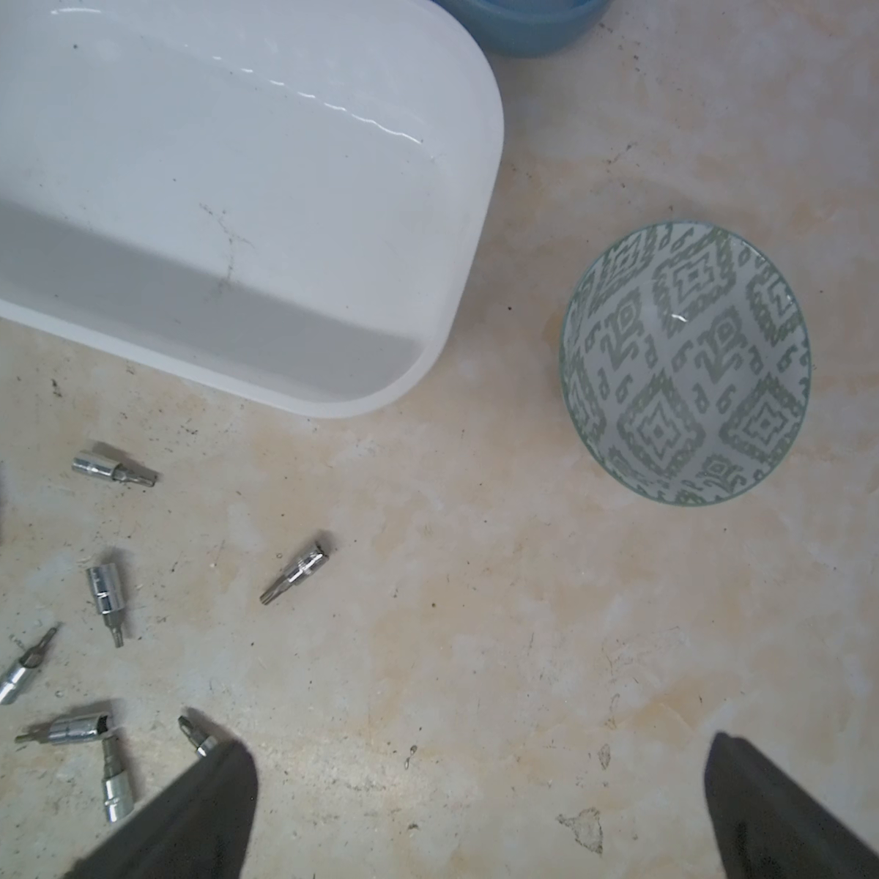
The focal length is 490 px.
Prompt: Where in the image can you see the grey-green patterned bowl?
Response: [688, 367]

